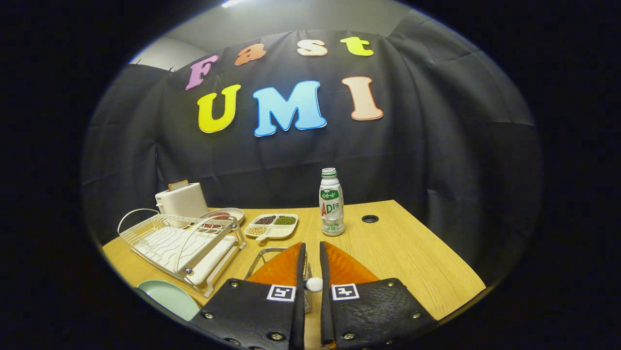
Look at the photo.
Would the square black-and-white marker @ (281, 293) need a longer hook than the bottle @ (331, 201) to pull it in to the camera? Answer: no
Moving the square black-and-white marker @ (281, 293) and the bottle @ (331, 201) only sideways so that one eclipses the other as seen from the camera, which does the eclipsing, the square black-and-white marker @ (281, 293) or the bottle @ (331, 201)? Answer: the square black-and-white marker
